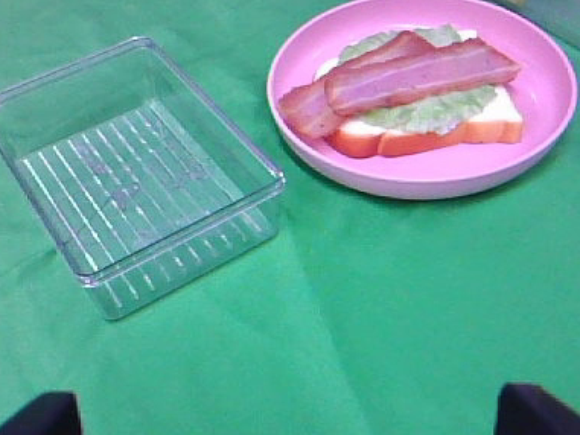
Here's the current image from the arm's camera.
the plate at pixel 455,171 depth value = 0.50 m.
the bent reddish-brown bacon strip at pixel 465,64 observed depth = 0.53 m.
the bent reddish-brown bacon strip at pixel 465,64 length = 0.13 m.
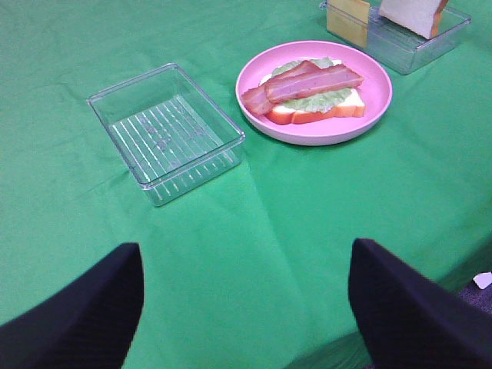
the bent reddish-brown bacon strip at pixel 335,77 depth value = 0.53 m.
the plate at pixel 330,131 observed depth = 0.50 m.
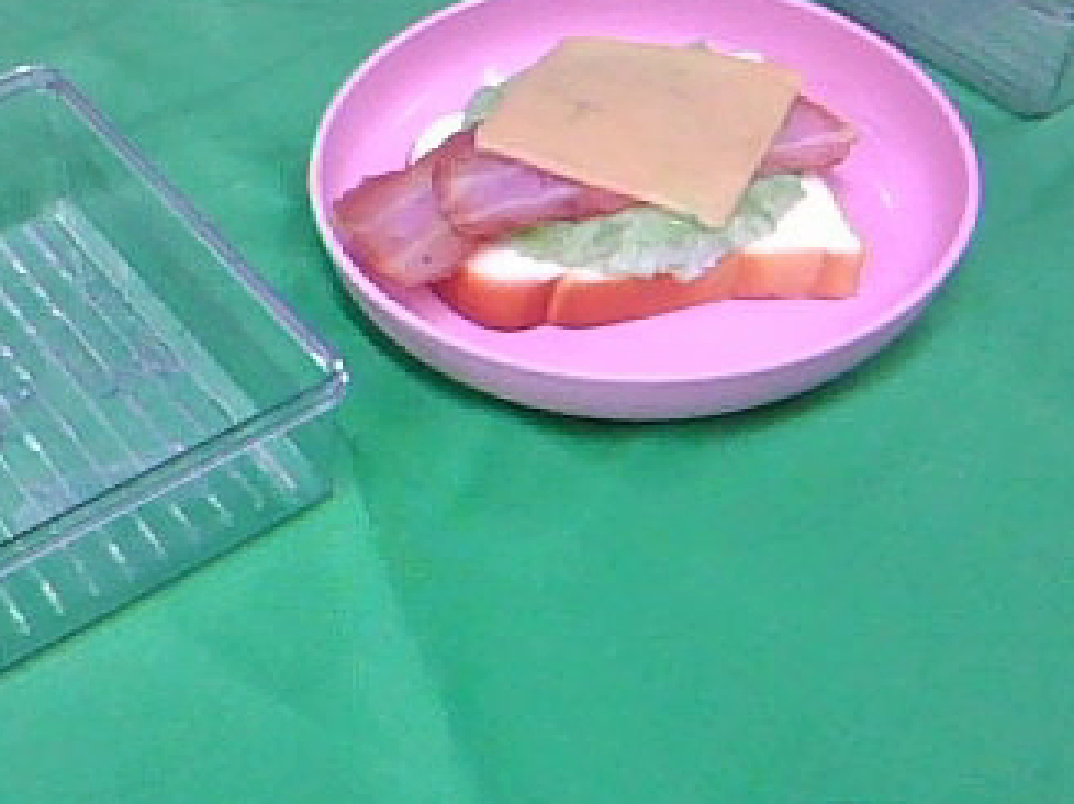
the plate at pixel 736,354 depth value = 0.50 m.
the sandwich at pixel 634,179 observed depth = 0.51 m.
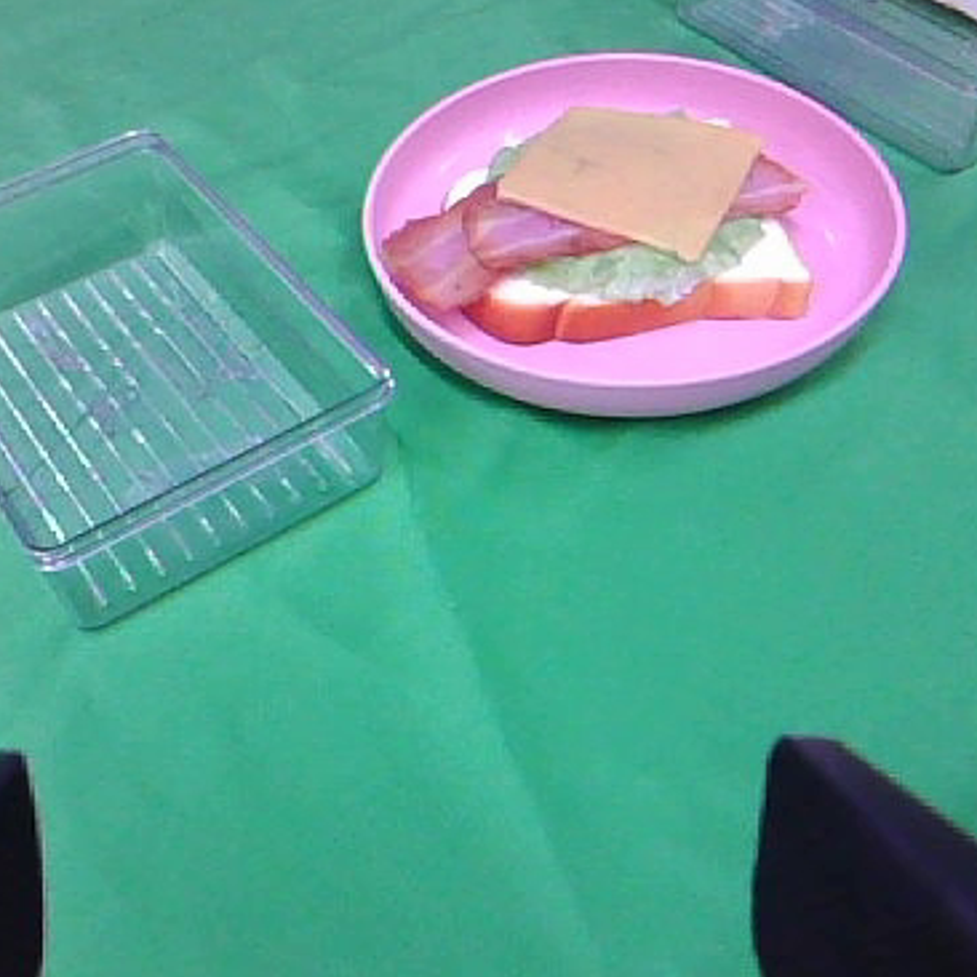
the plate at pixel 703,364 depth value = 0.50 m.
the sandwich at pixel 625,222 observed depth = 0.51 m.
